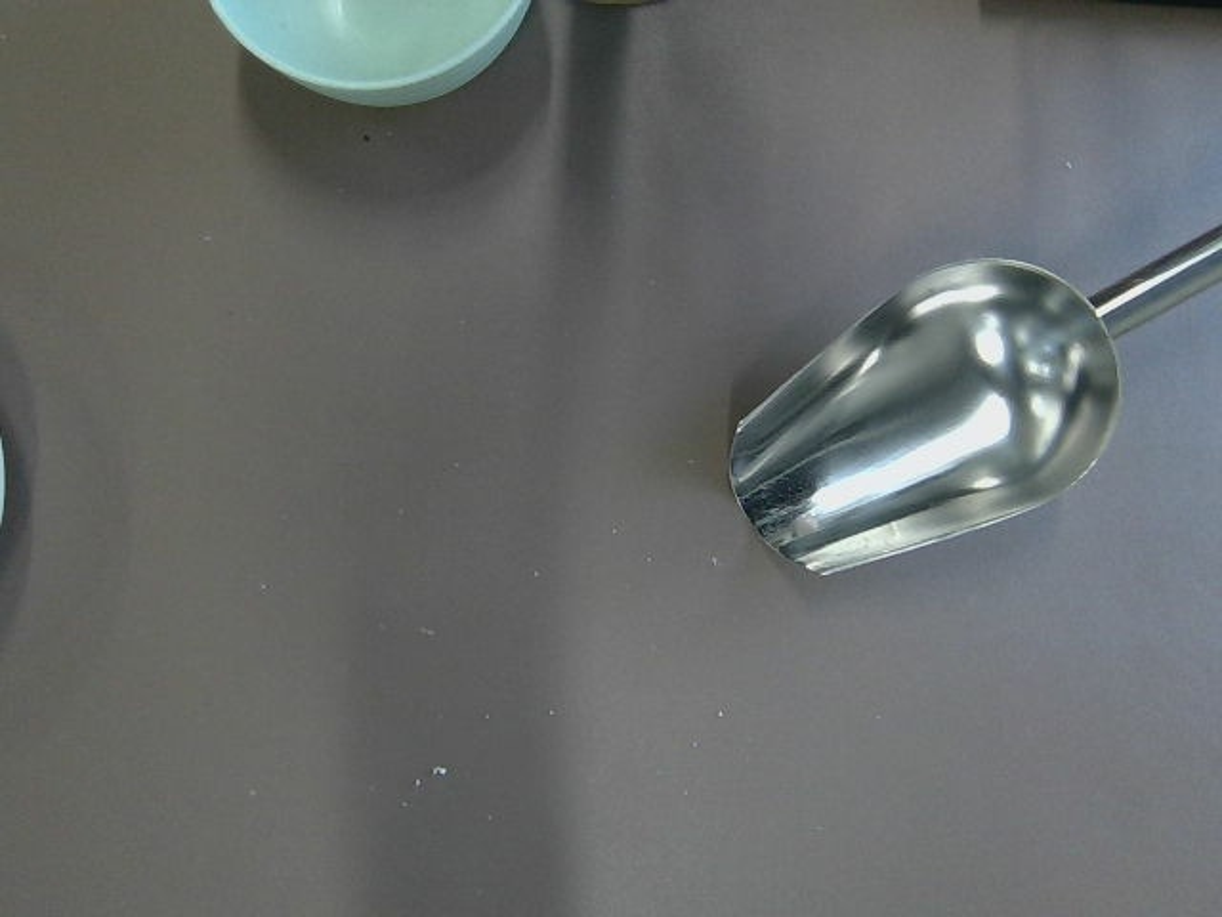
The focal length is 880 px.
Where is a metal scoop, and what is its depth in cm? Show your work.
Pixel: (965, 402)
Opposite edges: (947, 268), (1027, 509)
Size in pixels = √((1027 - 947)² + (509 - 268)²) = 254 px
True size ≈ 9.7 cm
Distance from the camera = focal length · true size / size in pixels = 880 · 9.7 / 254 = 33.6 cm
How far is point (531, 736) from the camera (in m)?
0.366
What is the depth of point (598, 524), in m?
0.370
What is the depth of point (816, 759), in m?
0.363
